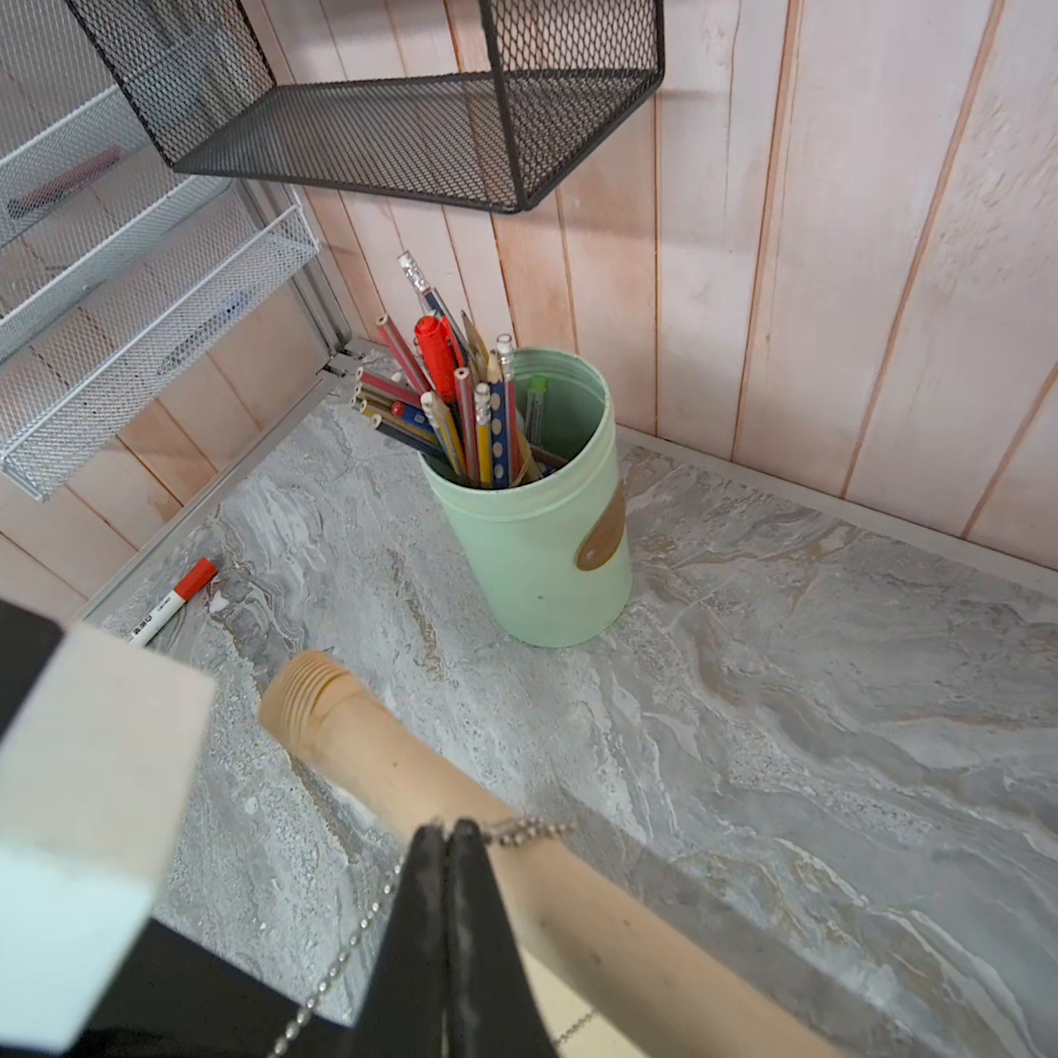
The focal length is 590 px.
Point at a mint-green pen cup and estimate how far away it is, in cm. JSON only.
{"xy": [540, 534], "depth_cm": 31.5}
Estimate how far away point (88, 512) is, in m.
0.605
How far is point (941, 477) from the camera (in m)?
0.359
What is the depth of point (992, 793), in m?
0.289
